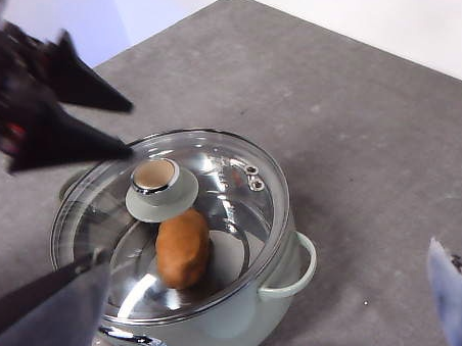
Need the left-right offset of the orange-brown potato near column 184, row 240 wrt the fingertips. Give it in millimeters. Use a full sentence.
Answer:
The lateral shift required before the jaws line up with the orange-brown potato near column 184, row 240 is 92 mm left.
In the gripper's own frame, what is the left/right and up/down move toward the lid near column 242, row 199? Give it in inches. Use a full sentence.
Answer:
The alignment correction needed for the lid near column 242, row 199 in the tool frame is 1.4 in left and 6.0 in down.
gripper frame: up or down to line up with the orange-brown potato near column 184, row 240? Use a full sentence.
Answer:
In the gripper's frame, the vertical direction toward the orange-brown potato near column 184, row 240 is down.
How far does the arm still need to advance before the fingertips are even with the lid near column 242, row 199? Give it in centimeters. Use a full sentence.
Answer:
The fingertips would draw level with the lid near column 242, row 199 after a forward move of 38.0 cm.
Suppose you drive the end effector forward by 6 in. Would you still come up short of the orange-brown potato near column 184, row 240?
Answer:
Yes
